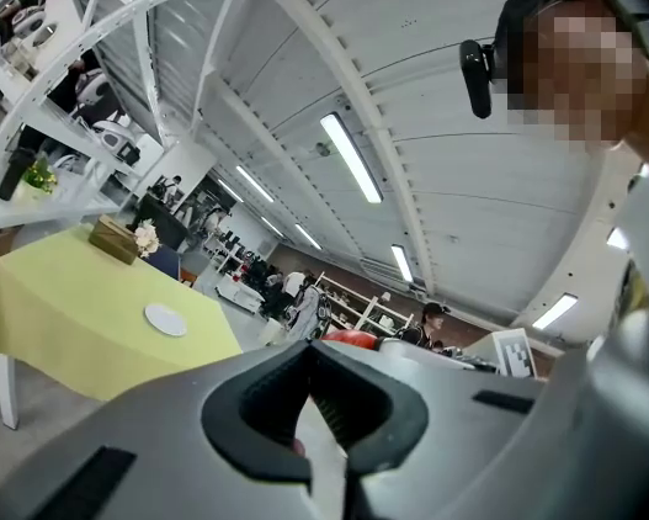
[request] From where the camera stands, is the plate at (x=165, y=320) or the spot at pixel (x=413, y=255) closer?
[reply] plate at (x=165, y=320)
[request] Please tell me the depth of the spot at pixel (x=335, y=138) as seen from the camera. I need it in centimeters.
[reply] 173.1
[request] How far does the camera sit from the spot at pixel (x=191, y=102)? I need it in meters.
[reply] 1.134
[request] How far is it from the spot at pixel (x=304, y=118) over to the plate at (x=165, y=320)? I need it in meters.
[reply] 2.716
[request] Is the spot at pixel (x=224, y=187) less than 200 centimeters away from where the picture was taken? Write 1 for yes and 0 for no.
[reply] 0
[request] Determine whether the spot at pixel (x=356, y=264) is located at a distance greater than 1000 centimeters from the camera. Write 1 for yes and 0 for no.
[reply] 0
